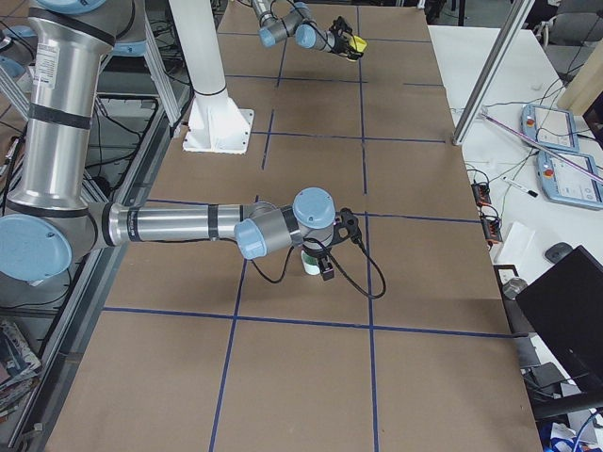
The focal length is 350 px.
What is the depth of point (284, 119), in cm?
153.2
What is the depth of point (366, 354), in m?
0.963
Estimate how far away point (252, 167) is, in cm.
137.0
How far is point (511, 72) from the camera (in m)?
1.936
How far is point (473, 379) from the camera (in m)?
0.925
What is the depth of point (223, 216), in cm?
75.1
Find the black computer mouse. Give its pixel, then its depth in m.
(558, 250), 1.237 m
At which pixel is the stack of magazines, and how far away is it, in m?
(20, 367), 1.519 m
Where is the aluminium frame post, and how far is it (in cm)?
(518, 16), 101.6 cm
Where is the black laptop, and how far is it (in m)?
(564, 308), 0.830 m
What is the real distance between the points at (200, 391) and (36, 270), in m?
0.530
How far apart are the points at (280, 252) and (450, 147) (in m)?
0.842
